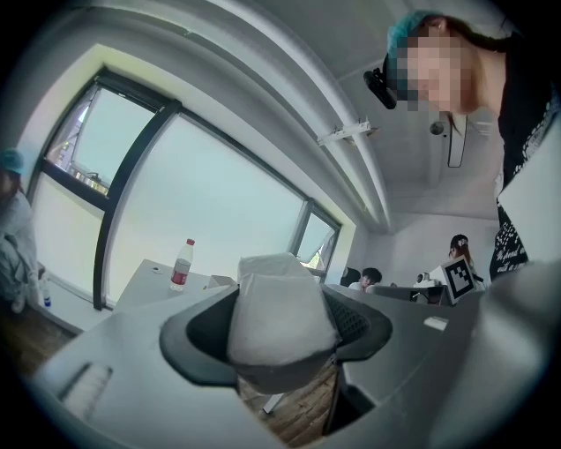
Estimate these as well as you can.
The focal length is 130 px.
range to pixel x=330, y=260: 2041 millimeters
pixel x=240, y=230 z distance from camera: 1187 millimeters
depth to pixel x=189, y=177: 869 millimeters
